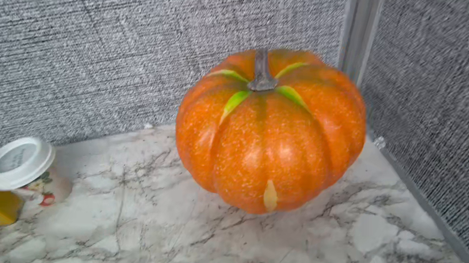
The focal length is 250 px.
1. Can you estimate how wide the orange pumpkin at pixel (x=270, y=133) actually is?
About 19.7 cm.
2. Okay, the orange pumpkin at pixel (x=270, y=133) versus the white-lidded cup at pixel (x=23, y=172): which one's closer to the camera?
The orange pumpkin.
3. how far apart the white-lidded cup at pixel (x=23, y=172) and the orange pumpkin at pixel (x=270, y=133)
About 30.1 cm.
